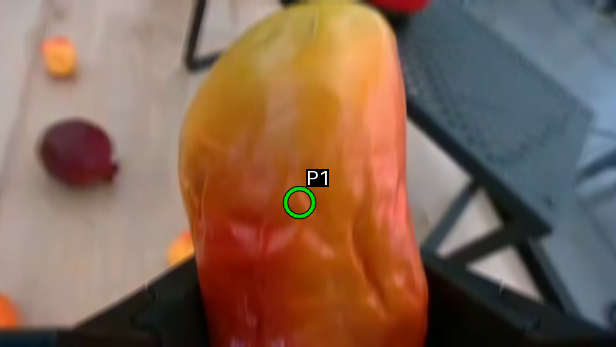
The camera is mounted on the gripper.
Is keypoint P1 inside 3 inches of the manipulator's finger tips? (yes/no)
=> Yes.
